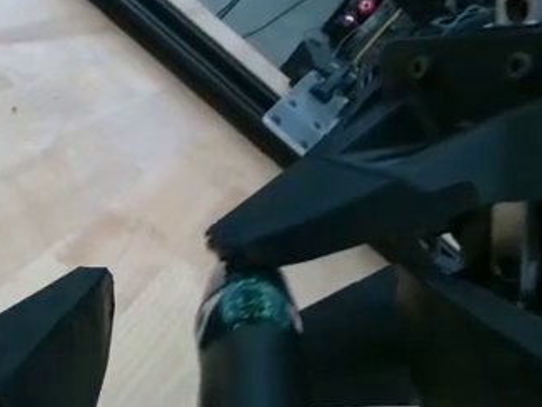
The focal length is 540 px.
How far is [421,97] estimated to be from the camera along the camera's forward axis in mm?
129

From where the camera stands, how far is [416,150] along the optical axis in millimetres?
118

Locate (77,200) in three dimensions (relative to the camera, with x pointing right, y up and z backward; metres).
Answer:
(-0.103, 0.001, -0.278)

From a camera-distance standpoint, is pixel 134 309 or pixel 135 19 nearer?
pixel 134 309

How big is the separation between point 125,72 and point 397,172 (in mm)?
332

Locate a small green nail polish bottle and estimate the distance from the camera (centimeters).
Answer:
[247,309], 9.0 centimeters

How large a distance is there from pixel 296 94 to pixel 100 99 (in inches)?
8.25

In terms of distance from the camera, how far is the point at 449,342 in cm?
9.1

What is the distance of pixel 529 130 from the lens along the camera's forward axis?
110 millimetres

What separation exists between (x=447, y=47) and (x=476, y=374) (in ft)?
0.24

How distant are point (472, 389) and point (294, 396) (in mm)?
27

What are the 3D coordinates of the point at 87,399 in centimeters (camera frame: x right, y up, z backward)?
(-3.0, -3.3, -8.8)

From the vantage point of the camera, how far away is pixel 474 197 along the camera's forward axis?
0.354 feet

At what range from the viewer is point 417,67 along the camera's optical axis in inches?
5.09

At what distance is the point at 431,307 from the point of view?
3.76 inches

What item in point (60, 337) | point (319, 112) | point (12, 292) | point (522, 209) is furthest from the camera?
point (319, 112)

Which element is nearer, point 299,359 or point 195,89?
point 299,359

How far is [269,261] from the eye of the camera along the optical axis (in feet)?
0.33
